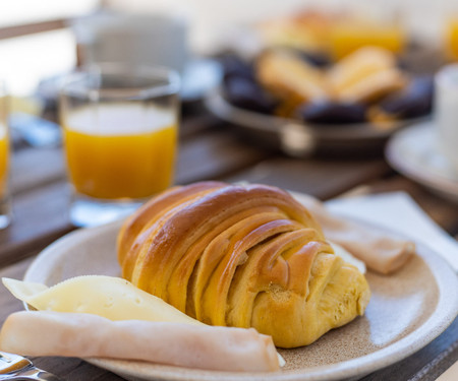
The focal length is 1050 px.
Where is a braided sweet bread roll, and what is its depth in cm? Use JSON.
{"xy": [240, 261], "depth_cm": 49.8}
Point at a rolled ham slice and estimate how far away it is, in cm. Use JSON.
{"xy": [361, 239], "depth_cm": 58.9}
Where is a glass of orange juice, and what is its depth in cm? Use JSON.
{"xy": [117, 138], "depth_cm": 66.4}
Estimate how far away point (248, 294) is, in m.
0.493
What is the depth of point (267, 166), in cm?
78.7
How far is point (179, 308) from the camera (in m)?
0.501
